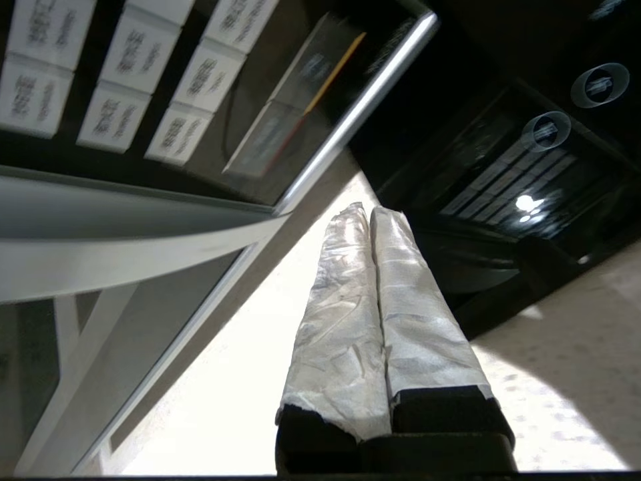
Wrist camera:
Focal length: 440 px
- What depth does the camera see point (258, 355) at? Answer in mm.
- roughly 272mm
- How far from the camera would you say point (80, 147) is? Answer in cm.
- roughly 13.5cm
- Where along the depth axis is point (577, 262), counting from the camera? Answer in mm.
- roughly 137mm
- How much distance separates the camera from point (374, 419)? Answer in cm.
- roughly 7.3cm
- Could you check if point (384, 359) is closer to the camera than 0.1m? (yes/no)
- yes
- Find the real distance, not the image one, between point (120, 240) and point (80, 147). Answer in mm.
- roughly 31mm
